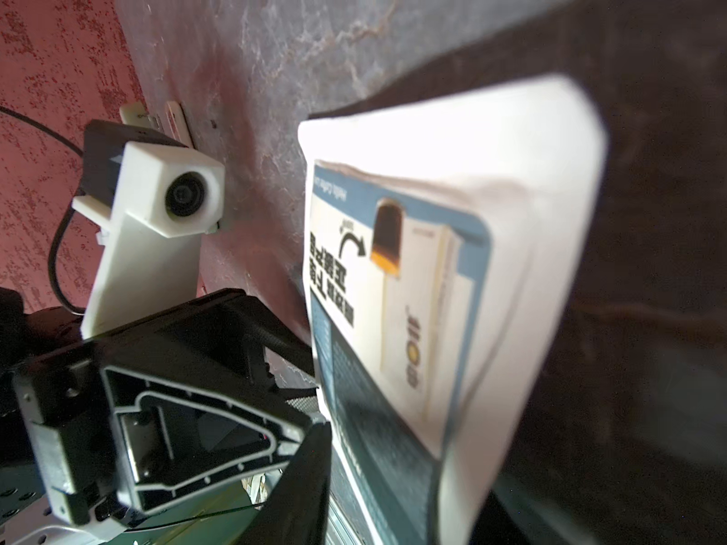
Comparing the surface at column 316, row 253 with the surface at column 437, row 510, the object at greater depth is the surface at column 316, row 253.
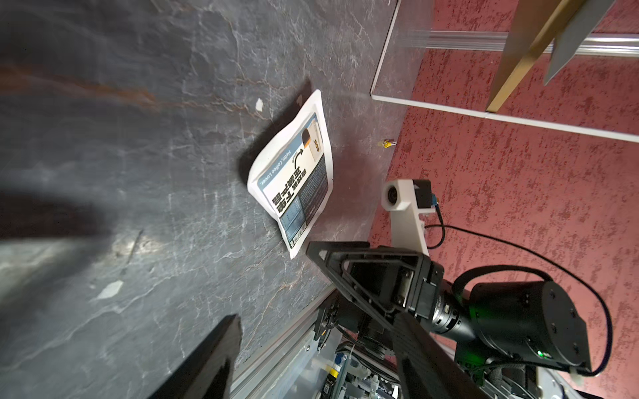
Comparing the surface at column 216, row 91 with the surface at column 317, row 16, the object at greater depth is the surface at column 317, row 16.
